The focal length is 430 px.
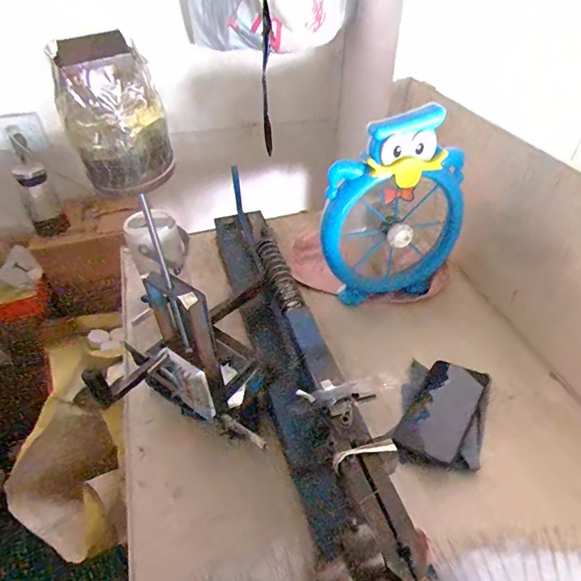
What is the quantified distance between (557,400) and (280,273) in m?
0.437

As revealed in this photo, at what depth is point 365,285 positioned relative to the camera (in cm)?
75.8

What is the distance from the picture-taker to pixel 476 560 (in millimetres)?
390

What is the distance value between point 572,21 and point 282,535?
5.091 feet

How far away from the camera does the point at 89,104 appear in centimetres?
24.5

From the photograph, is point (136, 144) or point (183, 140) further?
point (183, 140)

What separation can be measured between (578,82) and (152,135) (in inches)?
63.45

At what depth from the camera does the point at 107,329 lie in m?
1.133

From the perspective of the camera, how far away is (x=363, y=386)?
421 mm

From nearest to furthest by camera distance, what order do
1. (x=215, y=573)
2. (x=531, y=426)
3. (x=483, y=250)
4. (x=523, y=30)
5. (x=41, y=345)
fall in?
1. (x=215, y=573)
2. (x=531, y=426)
3. (x=483, y=250)
4. (x=41, y=345)
5. (x=523, y=30)

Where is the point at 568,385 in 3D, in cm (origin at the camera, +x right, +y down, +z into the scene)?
(40.3, 13.8, 62.5)

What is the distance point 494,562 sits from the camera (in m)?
0.382

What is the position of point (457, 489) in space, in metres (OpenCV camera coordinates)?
(0.207, 0.246, 0.533)

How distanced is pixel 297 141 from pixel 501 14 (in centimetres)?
63.1

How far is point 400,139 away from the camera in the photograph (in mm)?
589

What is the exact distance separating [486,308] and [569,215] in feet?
0.650

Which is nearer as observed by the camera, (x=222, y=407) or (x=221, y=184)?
(x=222, y=407)

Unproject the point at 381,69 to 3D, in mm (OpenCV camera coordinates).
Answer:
(238, -580, 1133)

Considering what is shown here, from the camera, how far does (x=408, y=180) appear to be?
2.048 ft

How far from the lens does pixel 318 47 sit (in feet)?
3.276

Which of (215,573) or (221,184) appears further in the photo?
(221,184)

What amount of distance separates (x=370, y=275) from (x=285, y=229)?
25.1cm

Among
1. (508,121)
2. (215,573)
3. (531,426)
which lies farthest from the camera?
(508,121)
